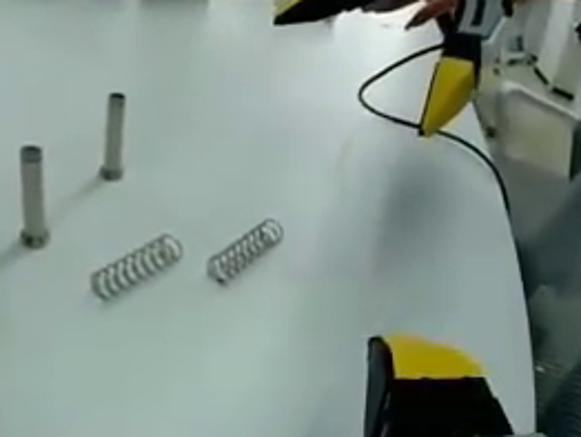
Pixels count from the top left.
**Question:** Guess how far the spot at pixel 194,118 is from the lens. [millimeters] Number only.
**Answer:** 389

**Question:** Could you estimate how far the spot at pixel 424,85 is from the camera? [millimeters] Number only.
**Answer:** 619

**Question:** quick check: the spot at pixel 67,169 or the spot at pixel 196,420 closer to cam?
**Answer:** spot at pixel 196,420

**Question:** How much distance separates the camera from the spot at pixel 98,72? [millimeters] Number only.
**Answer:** 423

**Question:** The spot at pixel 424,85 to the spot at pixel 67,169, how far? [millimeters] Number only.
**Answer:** 497

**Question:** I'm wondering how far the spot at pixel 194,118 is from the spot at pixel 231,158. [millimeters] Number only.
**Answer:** 66

